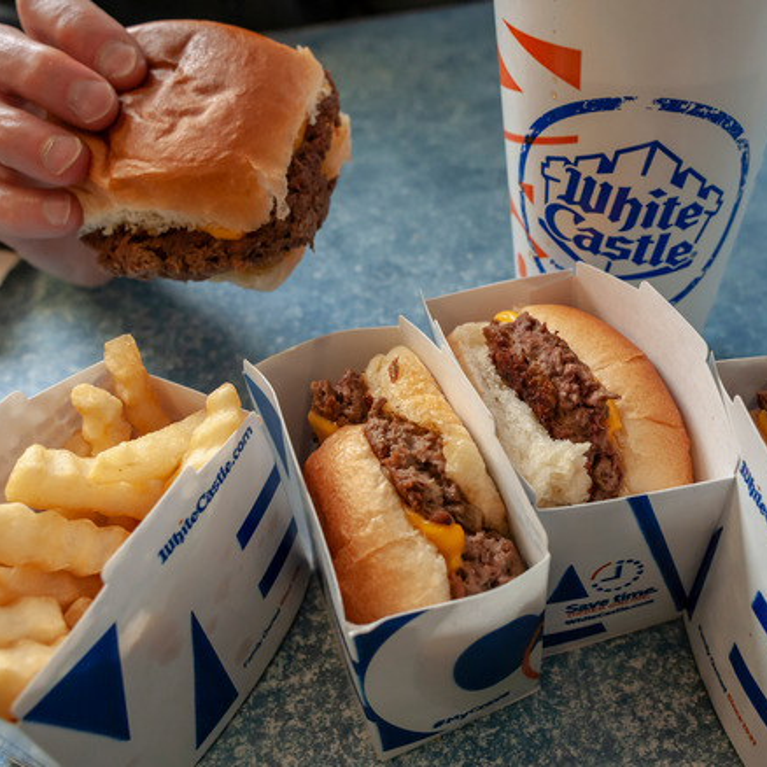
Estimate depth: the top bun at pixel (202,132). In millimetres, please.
Somewhere near 208 mm.
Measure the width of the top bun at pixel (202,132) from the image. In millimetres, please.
Best guess: 67 mm.
